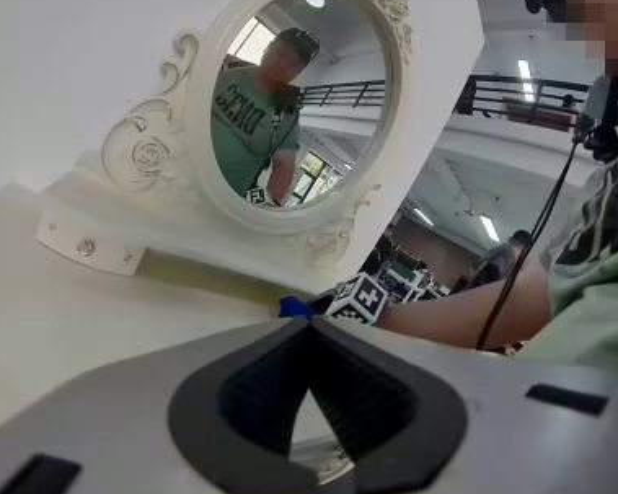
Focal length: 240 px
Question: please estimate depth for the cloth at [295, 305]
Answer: Depth: 0.546 meters.

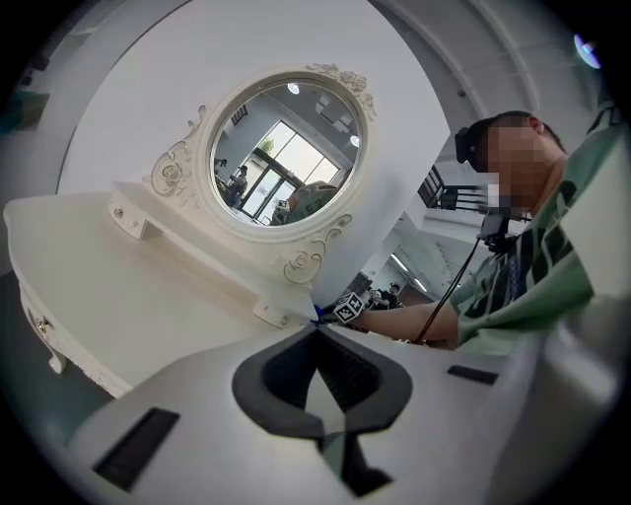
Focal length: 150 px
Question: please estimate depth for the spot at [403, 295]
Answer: Depth: 4.236 meters.

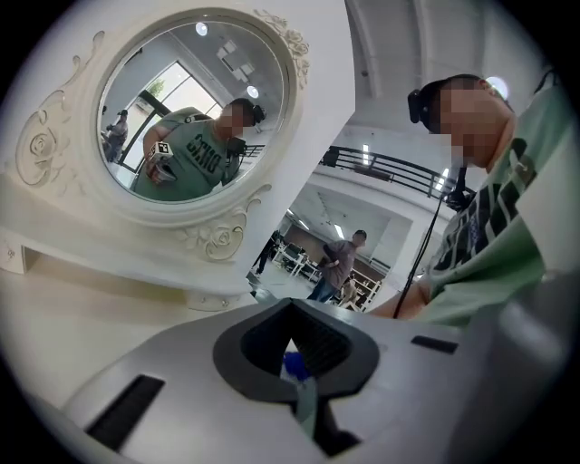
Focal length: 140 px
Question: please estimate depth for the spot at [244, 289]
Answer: Depth: 0.395 meters.

